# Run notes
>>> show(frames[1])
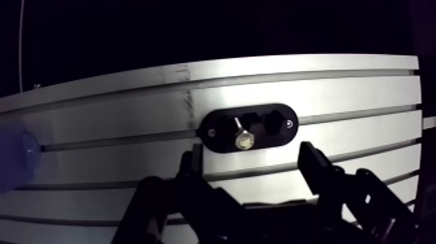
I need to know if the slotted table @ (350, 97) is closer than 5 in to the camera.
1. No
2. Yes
1
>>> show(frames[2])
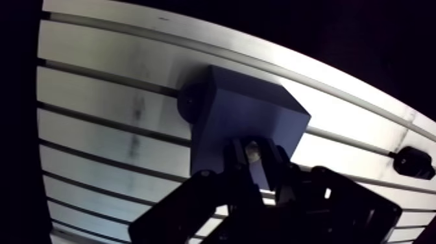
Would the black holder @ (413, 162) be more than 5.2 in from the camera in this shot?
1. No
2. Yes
2
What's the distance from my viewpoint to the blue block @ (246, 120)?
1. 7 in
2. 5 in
1
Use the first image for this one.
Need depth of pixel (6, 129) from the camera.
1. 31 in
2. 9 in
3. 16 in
2
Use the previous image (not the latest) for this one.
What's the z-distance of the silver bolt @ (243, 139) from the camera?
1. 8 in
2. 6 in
1
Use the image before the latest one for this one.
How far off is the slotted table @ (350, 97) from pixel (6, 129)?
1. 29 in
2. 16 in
2
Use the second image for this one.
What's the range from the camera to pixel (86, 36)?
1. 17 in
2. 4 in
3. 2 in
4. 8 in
4
